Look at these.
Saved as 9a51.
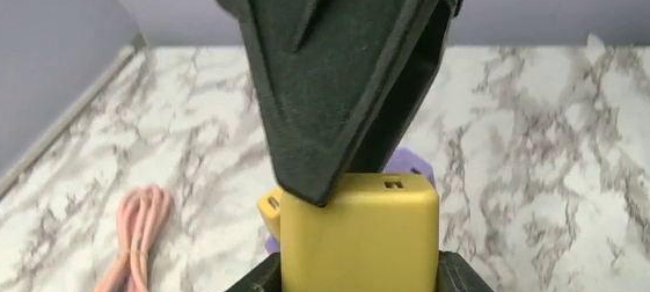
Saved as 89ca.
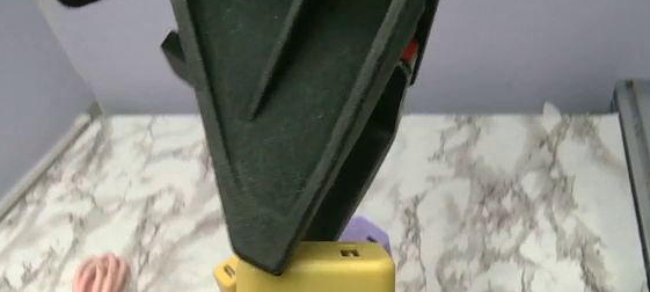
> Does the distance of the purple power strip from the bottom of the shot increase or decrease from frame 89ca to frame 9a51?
increase
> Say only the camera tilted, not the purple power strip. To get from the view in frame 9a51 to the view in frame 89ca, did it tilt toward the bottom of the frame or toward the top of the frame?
toward the top of the frame
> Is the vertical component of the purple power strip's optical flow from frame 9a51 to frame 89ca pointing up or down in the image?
down
